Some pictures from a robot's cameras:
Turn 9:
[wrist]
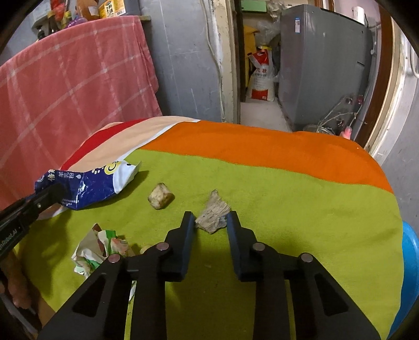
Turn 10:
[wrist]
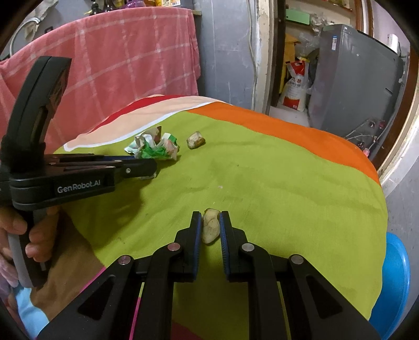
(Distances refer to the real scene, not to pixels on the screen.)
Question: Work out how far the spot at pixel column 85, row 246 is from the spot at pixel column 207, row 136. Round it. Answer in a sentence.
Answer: distance from the spot at pixel column 85, row 246 to the spot at pixel column 207, row 136 is roughly 7 inches

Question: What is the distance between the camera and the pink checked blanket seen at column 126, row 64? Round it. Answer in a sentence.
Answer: The pink checked blanket seen at column 126, row 64 is at a depth of 10 inches.

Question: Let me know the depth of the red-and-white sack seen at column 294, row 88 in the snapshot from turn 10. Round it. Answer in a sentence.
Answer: Seen from the camera, the red-and-white sack seen at column 294, row 88 in the snapshot from turn 10 lies at a depth of 44 inches.

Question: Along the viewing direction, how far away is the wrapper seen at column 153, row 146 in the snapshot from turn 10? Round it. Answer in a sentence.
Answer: As far as I can tell, the wrapper seen at column 153, row 146 in the snapshot from turn 10 is 6 inches from the camera.

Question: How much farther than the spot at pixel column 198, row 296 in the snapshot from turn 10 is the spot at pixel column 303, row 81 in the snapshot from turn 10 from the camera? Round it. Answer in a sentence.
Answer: The camera's distance to the spot at pixel column 303, row 81 in the snapshot from turn 10 is greater than its distance to the spot at pixel column 198, row 296 in the snapshot from turn 10 by 38 inches.

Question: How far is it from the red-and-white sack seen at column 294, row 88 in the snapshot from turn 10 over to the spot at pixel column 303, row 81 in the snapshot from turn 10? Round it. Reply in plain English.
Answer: Straight-line distance, the red-and-white sack seen at column 294, row 88 in the snapshot from turn 10 to the spot at pixel column 303, row 81 in the snapshot from turn 10: 4 inches.

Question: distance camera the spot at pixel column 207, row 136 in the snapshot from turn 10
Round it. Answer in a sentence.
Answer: The spot at pixel column 207, row 136 in the snapshot from turn 10 appears at a camera distance of 8 inches.

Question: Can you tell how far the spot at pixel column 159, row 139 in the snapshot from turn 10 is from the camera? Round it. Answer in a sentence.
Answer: The spot at pixel column 159, row 139 in the snapshot from turn 10 is at a depth of 7 inches.

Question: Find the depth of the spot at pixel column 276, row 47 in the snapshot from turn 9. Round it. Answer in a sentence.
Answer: The distance from the camera to the spot at pixel column 276, row 47 in the snapshot from turn 9 is 37 inches.

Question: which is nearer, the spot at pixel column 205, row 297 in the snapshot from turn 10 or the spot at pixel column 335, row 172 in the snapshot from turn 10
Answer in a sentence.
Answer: In the comparison between the spot at pixel column 205, row 297 in the snapshot from turn 10 and the spot at pixel column 335, row 172 in the snapshot from turn 10, the closer to the camera is the spot at pixel column 205, row 297 in the snapshot from turn 10.

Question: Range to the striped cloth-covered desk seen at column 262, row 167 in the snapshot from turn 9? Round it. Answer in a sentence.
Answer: The z-distance from the camera to the striped cloth-covered desk seen at column 262, row 167 in the snapshot from turn 9 is 6 inches.

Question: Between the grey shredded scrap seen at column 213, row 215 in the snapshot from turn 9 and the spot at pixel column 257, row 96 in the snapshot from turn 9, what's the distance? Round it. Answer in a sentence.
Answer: Measured point to point, the grey shredded scrap seen at column 213, row 215 in the snapshot from turn 9 and the spot at pixel column 257, row 96 in the snapshot from turn 9 are 57 inches apart.

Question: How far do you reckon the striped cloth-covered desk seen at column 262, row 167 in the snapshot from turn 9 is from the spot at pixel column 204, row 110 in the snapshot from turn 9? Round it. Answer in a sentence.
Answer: The real-world distance between the striped cloth-covered desk seen at column 262, row 167 in the snapshot from turn 9 and the spot at pixel column 204, row 110 in the snapshot from turn 9 is approximately 20 inches.

